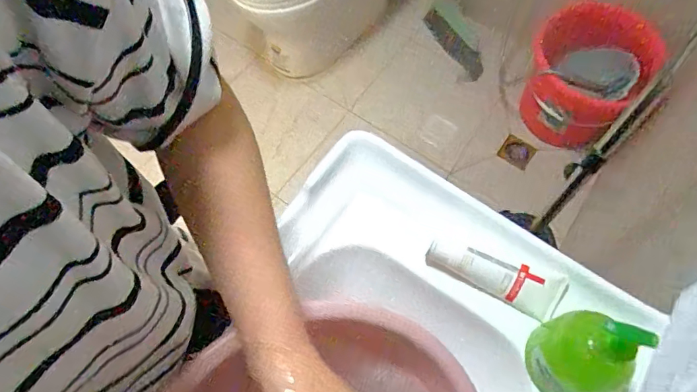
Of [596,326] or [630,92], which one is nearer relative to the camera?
[596,326]

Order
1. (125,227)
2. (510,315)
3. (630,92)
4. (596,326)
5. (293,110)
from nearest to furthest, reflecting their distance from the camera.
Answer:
(125,227), (596,326), (510,315), (630,92), (293,110)

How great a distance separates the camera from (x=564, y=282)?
0.566 metres

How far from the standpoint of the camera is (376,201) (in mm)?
610

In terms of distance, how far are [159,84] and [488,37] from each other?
5.751ft

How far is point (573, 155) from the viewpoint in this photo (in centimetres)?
169.9

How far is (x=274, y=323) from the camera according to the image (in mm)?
352

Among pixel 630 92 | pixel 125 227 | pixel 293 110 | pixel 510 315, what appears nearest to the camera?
pixel 125 227

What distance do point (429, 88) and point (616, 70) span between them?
0.773m

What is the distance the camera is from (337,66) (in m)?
1.643

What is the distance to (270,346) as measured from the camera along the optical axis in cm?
33.2

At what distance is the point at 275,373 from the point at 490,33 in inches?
69.53

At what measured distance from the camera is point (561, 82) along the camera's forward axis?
63.34 inches

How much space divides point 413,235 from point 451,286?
7.8cm

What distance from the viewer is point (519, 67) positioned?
174.2 centimetres

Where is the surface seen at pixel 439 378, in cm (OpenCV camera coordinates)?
(9.4, 18.8, 48.8)

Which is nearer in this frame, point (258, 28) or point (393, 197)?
point (393, 197)

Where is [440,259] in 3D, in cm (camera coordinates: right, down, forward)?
(11.4, 7.9, 58.7)

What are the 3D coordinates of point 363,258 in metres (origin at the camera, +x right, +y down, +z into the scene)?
(0.019, 0.080, 0.608)

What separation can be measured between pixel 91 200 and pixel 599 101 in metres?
1.621

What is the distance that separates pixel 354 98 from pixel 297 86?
0.691 feet

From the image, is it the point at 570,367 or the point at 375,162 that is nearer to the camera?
the point at 570,367

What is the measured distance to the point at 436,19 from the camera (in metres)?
1.944
